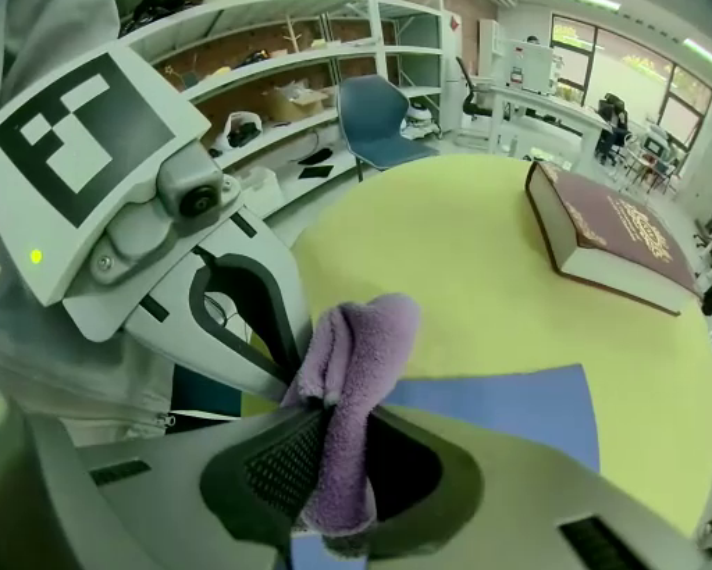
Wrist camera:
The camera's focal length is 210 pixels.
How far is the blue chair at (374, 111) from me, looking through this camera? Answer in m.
1.05 m, roughly.
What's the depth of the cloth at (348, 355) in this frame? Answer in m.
Approximately 0.11 m.
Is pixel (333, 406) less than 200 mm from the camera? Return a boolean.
True
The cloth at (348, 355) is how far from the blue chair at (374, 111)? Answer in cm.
It's about 143 cm.
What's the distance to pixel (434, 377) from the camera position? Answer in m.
Roughly 0.13 m.
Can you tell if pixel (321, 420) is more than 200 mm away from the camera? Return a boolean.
False
